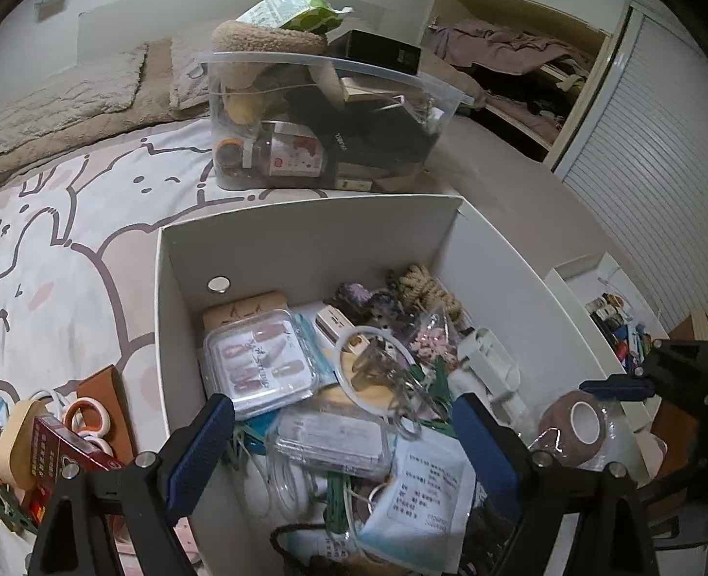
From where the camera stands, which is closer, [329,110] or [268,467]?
[268,467]

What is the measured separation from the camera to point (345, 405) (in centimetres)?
20.3

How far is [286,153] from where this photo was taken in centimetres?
37.3

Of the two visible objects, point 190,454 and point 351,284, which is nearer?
point 190,454

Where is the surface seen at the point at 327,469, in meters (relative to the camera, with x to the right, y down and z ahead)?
(-0.014, 0.099, 0.142)

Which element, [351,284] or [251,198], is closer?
[351,284]

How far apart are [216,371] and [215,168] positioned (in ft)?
1.046

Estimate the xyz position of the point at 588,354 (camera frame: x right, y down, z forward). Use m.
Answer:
(0.178, 0.045, 0.170)

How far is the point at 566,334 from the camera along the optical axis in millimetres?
188

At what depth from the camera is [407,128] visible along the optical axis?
1.257 feet

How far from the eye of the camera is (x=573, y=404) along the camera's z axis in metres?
0.134

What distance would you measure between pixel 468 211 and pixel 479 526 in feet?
0.873

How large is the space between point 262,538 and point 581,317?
426mm

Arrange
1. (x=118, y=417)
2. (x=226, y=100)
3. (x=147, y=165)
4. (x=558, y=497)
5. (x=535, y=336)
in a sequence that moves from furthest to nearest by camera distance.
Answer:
(x=147, y=165) > (x=226, y=100) > (x=535, y=336) > (x=118, y=417) > (x=558, y=497)

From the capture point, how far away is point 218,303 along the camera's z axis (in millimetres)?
235

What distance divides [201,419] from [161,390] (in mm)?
33

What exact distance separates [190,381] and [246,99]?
1.130 feet

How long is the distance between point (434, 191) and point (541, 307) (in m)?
0.332

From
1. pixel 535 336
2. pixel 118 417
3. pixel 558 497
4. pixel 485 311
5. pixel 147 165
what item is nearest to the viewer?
pixel 558 497

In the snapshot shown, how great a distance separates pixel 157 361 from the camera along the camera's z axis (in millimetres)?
106

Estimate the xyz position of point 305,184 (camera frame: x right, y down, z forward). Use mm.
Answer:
(-69, -152, 417)

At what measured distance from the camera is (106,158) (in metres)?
0.376

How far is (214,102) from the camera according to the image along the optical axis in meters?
0.304
